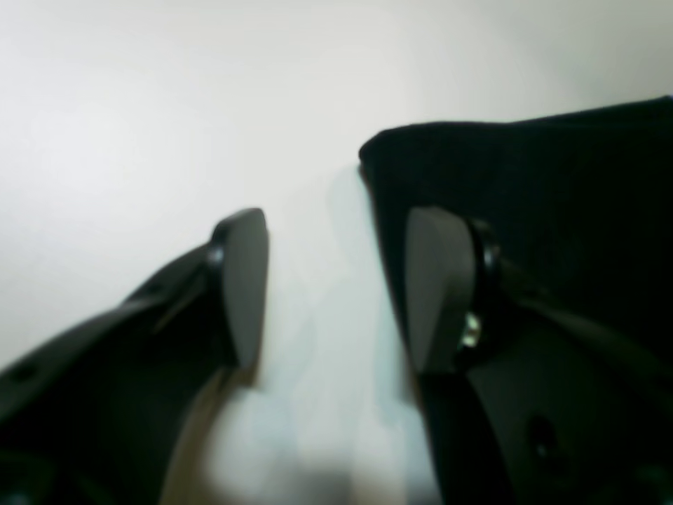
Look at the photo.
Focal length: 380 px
- lens-to-spot at pixel <331, 442> distance: 11.2 centimetres
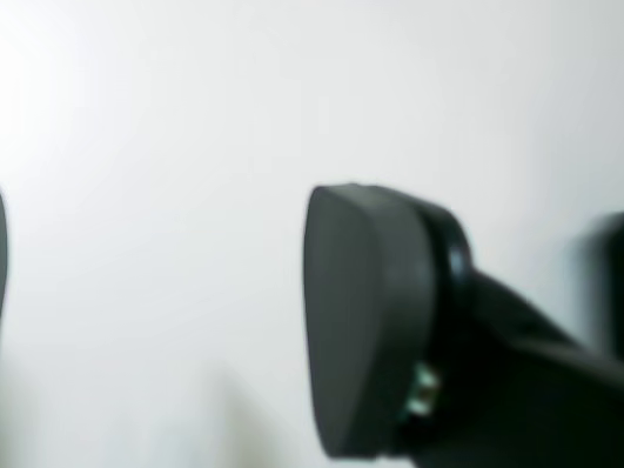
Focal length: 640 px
- lens-to-spot at pixel <501, 155> distance: 24.2 centimetres
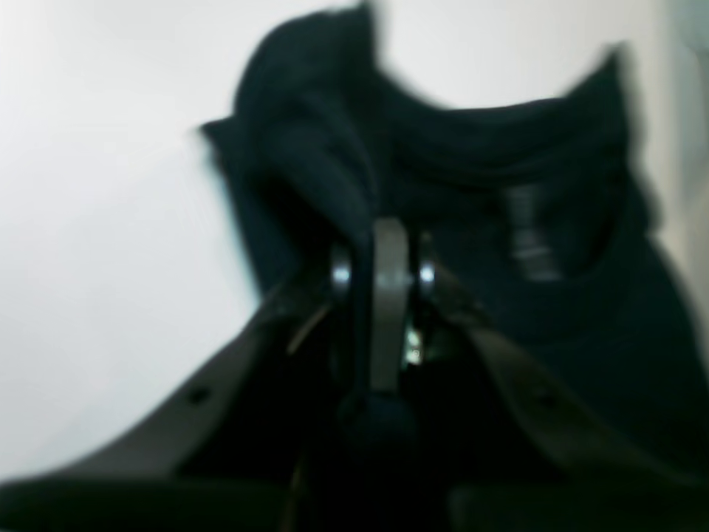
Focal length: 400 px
- lens-to-spot at pixel <140, 68> distance: 11.5 centimetres
